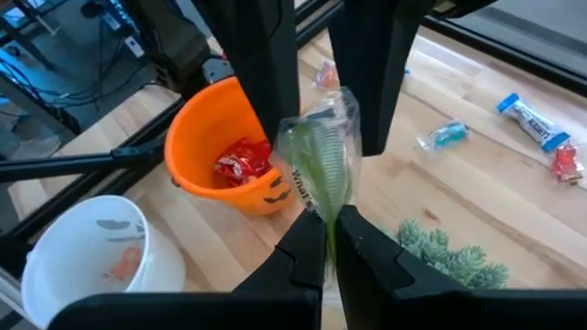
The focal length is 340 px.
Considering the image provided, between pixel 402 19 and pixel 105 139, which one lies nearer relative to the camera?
pixel 402 19

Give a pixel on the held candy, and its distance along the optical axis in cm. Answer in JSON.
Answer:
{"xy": [322, 153], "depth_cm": 10.6}

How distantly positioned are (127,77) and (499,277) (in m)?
1.979

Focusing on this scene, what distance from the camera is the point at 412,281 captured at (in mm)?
60

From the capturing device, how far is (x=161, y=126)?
1.936 ft

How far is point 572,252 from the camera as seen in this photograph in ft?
1.180

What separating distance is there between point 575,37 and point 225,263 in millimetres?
1874

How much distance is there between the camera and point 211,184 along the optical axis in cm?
44.4

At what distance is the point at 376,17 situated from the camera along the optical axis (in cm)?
13.8

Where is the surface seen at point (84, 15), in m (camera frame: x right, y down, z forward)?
(-1.390, -1.001, 2.289)

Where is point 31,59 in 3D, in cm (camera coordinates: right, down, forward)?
(-169.2, -68.2, 223.1)

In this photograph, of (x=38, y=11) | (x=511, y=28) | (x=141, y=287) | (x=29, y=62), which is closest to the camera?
(x=141, y=287)

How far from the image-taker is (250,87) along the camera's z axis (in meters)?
0.118

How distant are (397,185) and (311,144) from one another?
369 millimetres

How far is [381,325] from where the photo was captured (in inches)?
2.36

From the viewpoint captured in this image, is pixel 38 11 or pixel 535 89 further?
pixel 38 11

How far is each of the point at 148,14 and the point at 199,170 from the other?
0.200 meters

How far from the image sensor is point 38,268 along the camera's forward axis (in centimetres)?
38.6
